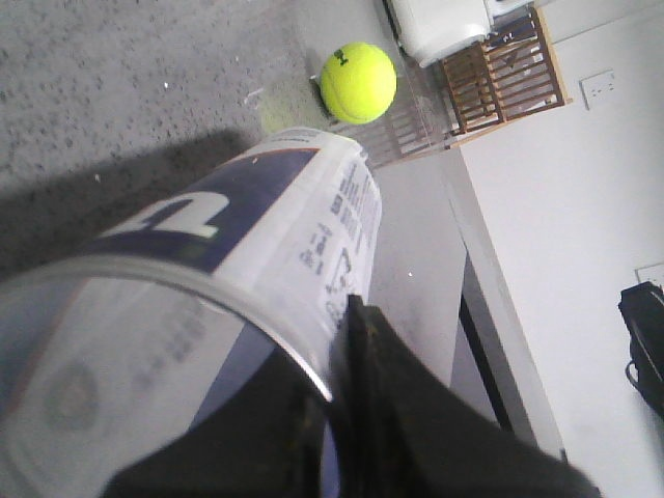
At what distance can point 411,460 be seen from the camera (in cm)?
6.2

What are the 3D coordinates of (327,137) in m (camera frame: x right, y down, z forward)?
(-0.002, -0.038, 0.216)

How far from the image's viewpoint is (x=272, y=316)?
9.1 centimetres

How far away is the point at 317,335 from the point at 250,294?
0.017m

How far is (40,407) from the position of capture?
0.129 meters

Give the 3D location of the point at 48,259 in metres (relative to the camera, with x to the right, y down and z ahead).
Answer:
(-0.087, 0.010, 0.157)

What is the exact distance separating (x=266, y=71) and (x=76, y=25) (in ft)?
0.538

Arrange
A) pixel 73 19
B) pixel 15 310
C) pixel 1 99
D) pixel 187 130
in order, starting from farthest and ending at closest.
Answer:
1. pixel 187 130
2. pixel 73 19
3. pixel 1 99
4. pixel 15 310

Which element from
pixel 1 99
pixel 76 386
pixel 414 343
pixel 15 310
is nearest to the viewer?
pixel 15 310

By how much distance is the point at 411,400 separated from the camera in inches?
3.04

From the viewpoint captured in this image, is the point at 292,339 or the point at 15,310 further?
the point at 15,310

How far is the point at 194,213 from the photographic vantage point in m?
0.115

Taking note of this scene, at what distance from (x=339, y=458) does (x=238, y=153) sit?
21.3 centimetres

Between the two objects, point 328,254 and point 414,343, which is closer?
point 328,254

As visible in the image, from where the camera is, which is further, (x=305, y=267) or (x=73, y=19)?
(x=73, y=19)

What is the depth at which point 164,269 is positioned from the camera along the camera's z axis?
0.294 feet

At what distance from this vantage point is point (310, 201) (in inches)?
5.74

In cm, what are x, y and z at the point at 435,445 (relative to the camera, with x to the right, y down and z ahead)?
(1.3, 2.8, 6.5)

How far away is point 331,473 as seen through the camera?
8.9 centimetres

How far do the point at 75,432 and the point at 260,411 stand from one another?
0.085m

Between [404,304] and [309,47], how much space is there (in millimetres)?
254

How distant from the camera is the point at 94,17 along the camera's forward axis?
0.205 metres

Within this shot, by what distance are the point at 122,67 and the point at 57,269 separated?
0.148 m
